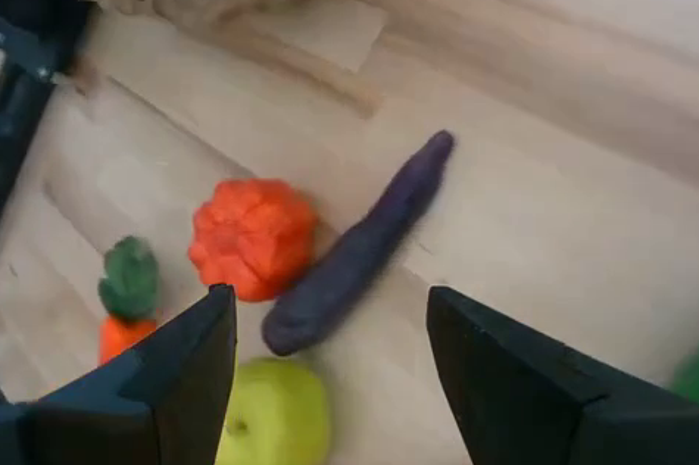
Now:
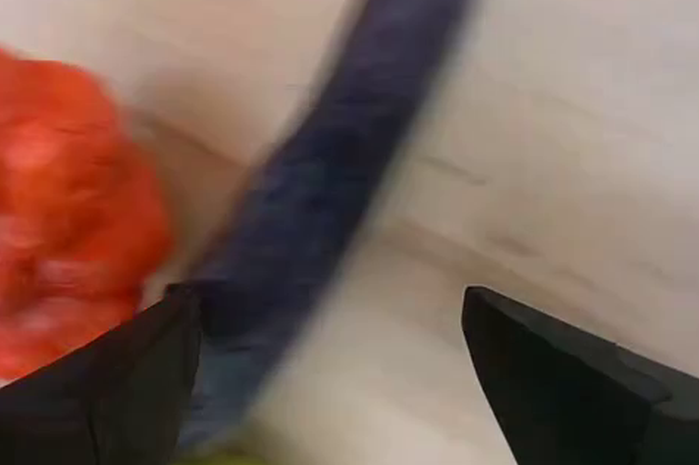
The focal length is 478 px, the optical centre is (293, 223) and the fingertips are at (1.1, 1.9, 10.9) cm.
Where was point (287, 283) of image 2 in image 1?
[350, 281]
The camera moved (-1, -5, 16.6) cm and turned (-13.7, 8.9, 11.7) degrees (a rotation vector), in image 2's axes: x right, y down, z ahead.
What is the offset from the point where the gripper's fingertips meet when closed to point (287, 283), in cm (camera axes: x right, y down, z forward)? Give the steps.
Same point in image 1: (350, 281)
Lens distortion: small
With the camera's turn undone = (350, 281) rotated by (13.7, -8.9, -11.7) degrees = (274, 162)
Parallax in y = 162 − 283 = -121 px
Pixels from centre = 162 − 223 = -61 px
Depth = (focal length × move down − pixels from centre × move ahead) / parallax = (478 × (-5) − (-61) × 16.6) / (-121) = (-2390 − (-1012.6)) / (-121) = -1377.4 / (-121) = 11.4 cm
Right of the camera = (x − centre x) × depth / focal length = (287 − 293) × 11.4 / 478 = -0.1 cm
Down from the camera = (y − centre y) × depth / focal length = (283 − 223) × 11.4 / 478 = 1.4 cm
From the fingertips = (right, down, depth) − fingertips = (-0.1, 1.4, 11.4) − (1.1, 1.9, 10.9) = (-1.2, -0.5, 0.5) cm
Between the fingers? maybe
